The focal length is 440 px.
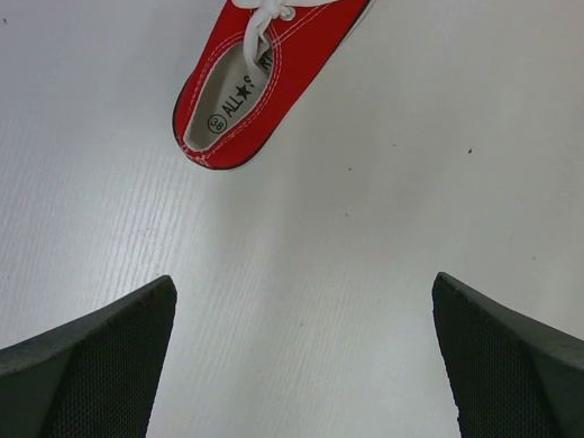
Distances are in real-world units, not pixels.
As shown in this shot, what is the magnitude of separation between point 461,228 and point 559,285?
109 mm

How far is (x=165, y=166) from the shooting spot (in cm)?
31.6

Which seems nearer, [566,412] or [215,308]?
[566,412]

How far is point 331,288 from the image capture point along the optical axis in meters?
0.342

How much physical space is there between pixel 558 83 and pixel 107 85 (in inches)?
13.72

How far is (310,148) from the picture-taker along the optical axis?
0.329 m

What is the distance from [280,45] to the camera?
0.261 meters

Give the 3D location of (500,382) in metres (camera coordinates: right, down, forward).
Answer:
(0.045, 0.036, 0.093)

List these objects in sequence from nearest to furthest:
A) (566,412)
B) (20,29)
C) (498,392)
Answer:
(566,412)
(498,392)
(20,29)

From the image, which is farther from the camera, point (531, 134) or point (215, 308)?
point (531, 134)

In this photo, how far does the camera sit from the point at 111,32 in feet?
0.993

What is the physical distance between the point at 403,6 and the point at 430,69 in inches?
1.99

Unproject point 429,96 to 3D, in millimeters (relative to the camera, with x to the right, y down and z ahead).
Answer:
(106, -95, 338)

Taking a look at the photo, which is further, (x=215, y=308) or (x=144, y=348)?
(x=215, y=308)

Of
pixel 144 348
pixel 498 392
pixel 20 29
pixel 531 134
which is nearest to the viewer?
pixel 498 392

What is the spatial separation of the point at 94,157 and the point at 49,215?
0.165 feet

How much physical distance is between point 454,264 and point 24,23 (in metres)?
0.356

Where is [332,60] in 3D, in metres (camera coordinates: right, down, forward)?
(0.030, -0.117, 0.325)

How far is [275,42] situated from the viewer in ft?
0.857

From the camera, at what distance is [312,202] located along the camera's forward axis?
1.094 ft

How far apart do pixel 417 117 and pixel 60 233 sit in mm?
275

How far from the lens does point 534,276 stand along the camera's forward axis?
14.44 inches

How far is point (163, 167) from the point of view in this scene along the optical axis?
316mm
